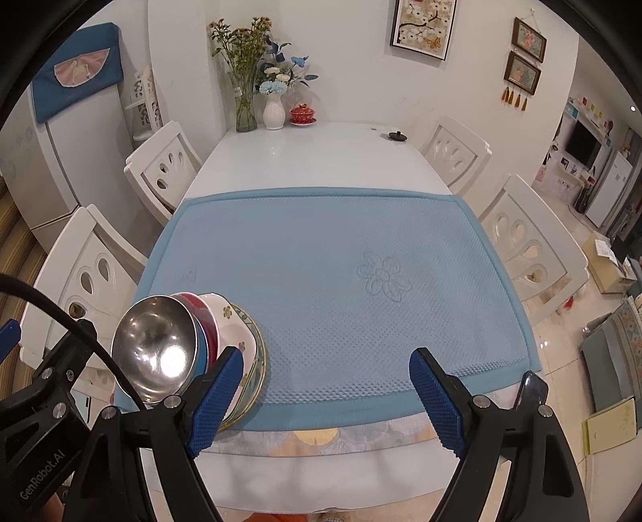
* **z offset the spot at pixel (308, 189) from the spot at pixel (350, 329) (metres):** 0.197
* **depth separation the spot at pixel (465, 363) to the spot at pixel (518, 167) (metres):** 0.719
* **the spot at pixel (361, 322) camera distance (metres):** 0.370
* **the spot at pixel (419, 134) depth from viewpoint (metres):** 0.976
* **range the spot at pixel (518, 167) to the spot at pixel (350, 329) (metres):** 1.576
